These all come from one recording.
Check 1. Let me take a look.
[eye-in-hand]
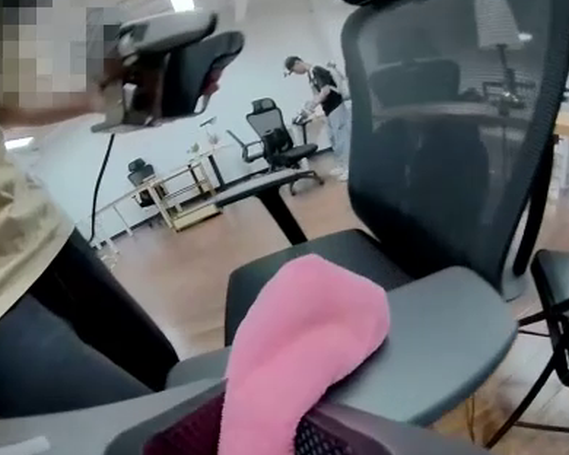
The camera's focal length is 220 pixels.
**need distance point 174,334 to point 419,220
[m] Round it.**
Close to 1.26 metres.

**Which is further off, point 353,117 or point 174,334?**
Point 174,334 is further away.

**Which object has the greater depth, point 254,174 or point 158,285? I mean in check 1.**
Point 254,174 is farther.

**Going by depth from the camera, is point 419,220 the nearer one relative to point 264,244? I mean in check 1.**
yes

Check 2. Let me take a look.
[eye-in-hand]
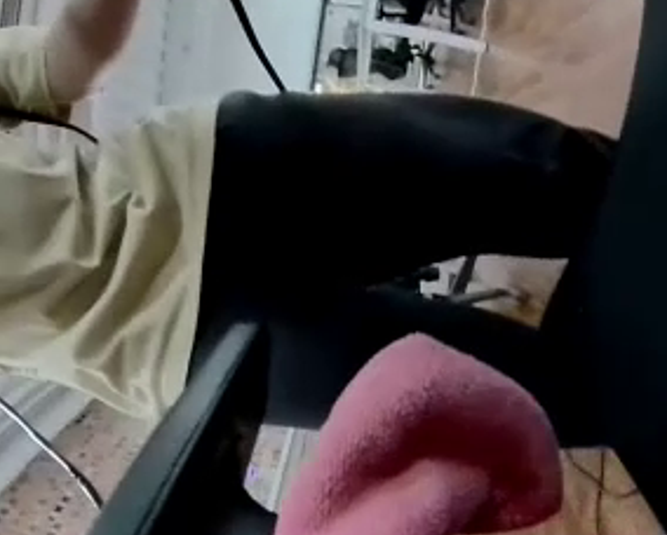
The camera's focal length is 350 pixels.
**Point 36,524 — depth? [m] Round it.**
Estimated at 1.16 metres.

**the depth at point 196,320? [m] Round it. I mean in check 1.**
It's 1.12 metres away.

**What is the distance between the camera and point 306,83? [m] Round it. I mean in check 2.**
4.55 metres or so.

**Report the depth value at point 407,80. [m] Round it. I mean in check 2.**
4.12 metres, roughly.

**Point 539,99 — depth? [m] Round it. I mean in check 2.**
The camera is 1.28 metres from point 539,99.

